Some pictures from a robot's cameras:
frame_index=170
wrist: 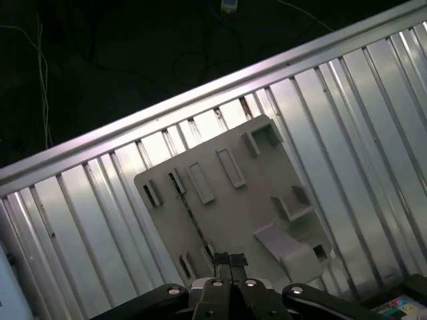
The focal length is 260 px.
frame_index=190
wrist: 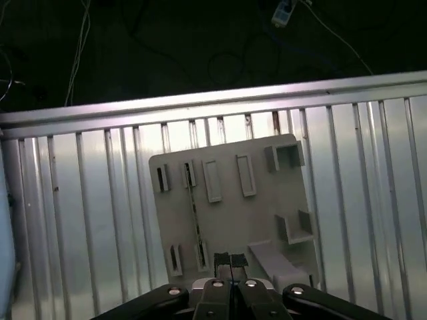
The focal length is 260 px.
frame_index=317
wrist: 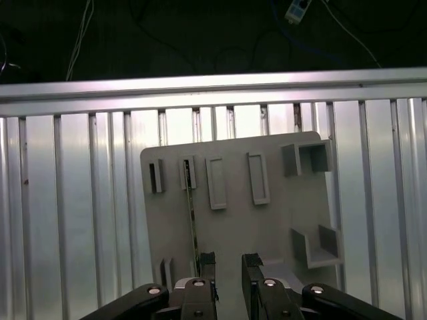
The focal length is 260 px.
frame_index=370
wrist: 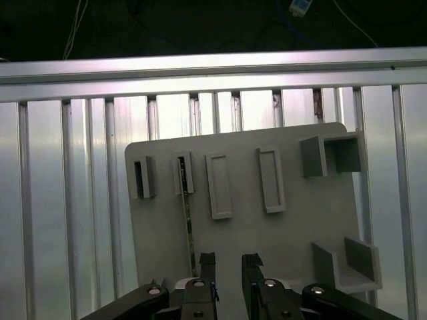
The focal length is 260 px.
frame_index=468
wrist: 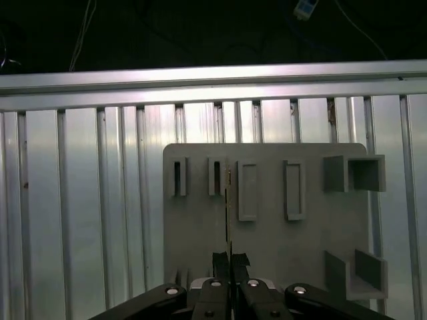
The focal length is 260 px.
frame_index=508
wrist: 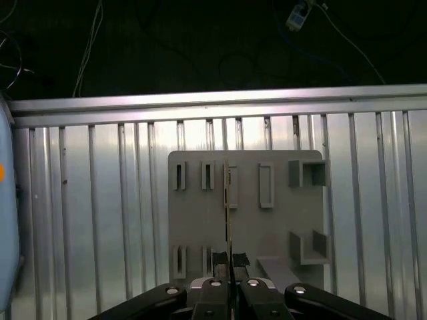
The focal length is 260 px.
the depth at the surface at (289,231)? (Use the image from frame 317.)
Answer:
0.298 metres
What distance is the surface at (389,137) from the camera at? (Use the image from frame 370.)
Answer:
0.256 metres
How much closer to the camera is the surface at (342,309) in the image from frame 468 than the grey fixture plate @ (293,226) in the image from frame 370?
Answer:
0.148 metres
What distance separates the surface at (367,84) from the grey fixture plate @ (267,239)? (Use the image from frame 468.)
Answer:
0.195 metres
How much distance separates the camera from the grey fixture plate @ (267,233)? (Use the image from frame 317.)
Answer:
0.297 metres
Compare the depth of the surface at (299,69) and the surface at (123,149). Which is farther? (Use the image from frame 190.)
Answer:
the surface at (299,69)
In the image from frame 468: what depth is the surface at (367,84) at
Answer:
0.278 metres
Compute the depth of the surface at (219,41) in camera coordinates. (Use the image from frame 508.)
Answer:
1.199 metres
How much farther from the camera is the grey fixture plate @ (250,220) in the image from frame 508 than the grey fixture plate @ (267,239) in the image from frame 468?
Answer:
0.088 metres
